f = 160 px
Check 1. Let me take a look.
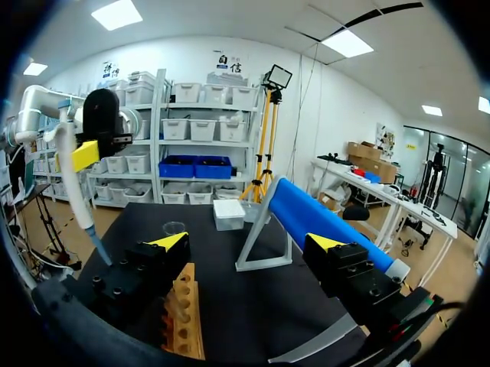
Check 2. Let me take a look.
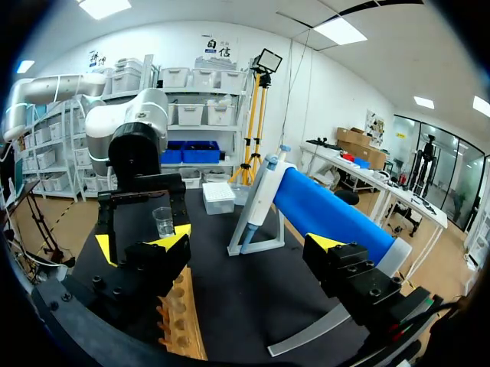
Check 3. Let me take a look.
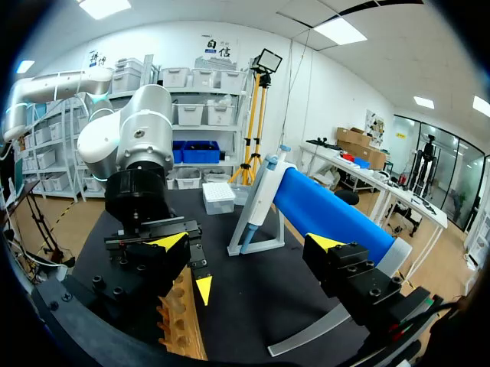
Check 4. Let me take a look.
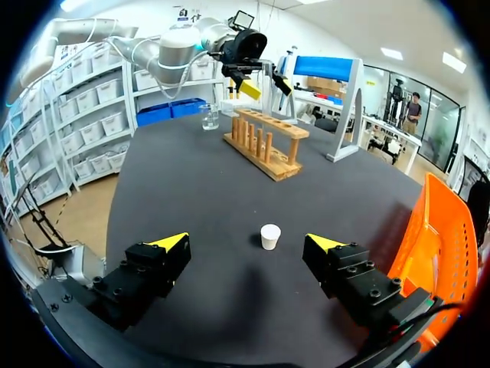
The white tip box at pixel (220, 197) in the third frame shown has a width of 0.112 metres.
